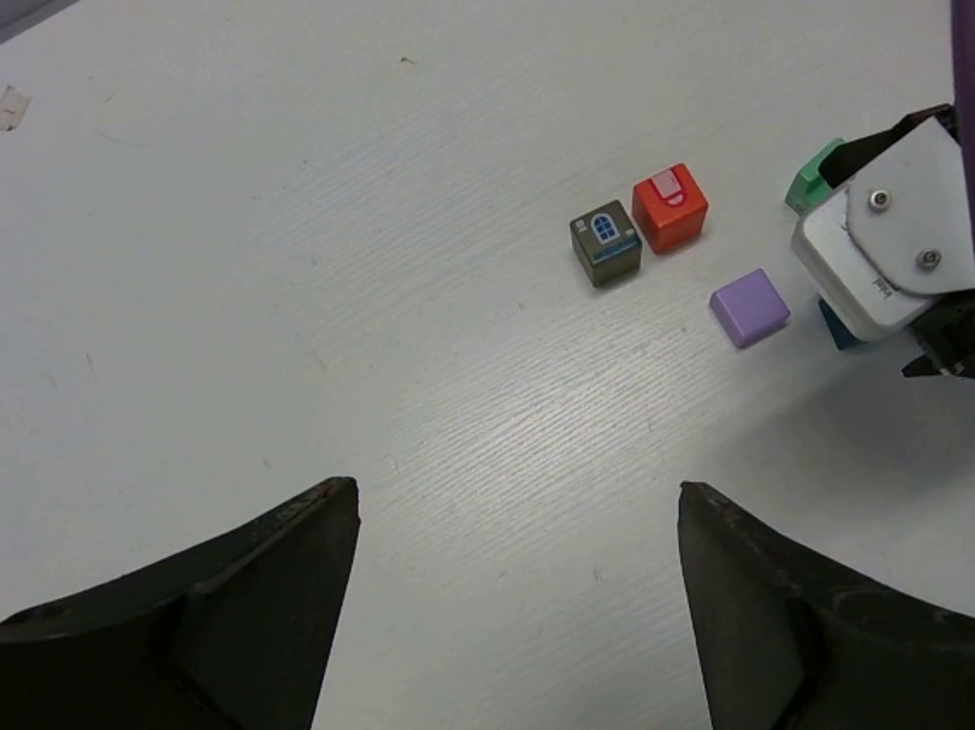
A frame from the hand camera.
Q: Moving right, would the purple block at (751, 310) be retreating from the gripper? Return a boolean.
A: true
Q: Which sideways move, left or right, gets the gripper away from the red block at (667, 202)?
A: left
